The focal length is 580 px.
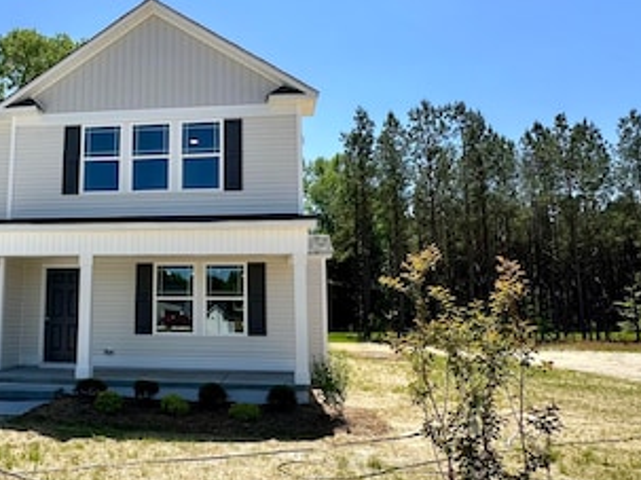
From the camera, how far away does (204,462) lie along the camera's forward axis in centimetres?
697

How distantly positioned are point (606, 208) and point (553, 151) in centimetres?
579

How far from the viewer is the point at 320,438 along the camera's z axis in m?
8.68

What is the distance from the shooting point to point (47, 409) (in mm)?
9200

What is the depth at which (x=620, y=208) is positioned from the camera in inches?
1767

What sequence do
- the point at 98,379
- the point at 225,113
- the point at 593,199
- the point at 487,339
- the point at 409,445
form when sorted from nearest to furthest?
the point at 487,339 → the point at 409,445 → the point at 98,379 → the point at 225,113 → the point at 593,199

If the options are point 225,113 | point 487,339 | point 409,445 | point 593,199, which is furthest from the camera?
point 593,199

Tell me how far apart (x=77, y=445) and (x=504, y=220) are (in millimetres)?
38009

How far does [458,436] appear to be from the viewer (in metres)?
3.64

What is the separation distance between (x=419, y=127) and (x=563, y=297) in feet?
47.5

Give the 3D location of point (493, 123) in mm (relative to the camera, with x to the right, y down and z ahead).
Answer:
(11090, -7881, 42639)

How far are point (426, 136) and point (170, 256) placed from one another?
32.6 metres

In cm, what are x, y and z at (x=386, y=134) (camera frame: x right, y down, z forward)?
(408, -737, 4224)

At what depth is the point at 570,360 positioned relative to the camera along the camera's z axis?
26.4 metres

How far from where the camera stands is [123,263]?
12.1 m

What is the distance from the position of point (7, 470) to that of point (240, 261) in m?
6.83

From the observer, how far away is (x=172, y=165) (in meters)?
12.3

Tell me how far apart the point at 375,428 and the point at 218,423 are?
97.1 inches

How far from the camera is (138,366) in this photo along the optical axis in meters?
11.7

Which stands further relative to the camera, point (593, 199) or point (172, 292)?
point (593, 199)

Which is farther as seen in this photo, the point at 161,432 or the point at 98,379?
the point at 98,379

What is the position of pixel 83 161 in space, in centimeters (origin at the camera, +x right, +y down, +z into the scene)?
(-537, -177, 1224)
